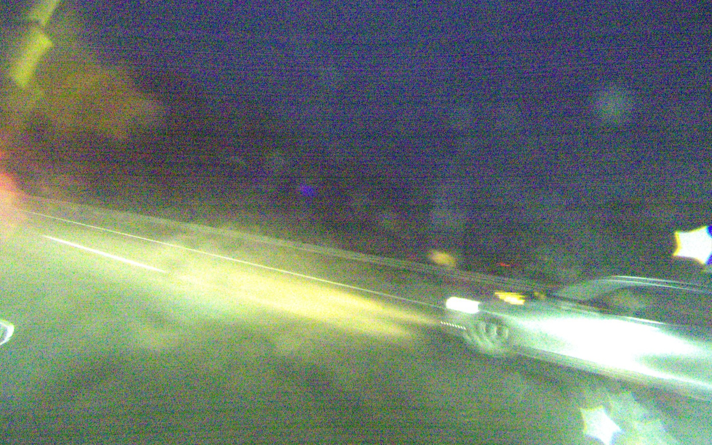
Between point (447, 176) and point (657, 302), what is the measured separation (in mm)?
10505

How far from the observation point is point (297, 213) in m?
78.7

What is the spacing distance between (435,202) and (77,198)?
4684 cm

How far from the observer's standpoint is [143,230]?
22.6 meters

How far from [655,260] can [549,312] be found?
46.6 m

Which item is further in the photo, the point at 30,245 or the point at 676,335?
the point at 30,245

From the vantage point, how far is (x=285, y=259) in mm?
16601

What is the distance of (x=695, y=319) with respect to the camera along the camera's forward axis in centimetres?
431

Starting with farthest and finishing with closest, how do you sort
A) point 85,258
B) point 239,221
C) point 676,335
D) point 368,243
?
point 239,221
point 368,243
point 85,258
point 676,335

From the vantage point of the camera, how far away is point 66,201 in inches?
1611

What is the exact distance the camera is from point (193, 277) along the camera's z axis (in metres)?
8.69

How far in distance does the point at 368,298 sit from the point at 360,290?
102 centimetres

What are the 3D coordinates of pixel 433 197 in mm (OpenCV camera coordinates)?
(3034, -1348, 14598)

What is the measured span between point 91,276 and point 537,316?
8036mm

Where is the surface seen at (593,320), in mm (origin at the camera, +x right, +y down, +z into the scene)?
(2942, 1064, 4572)

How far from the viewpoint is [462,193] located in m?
14.4

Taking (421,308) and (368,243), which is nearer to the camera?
(421,308)

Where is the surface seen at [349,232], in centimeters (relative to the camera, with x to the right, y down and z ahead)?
(-54, 2, 2604)

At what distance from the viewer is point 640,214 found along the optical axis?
129 feet

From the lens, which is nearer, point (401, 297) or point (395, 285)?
point (401, 297)

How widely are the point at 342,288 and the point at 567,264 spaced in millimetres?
11293

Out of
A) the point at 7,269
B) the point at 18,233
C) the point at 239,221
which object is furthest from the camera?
the point at 239,221

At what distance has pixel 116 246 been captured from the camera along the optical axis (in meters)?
12.6
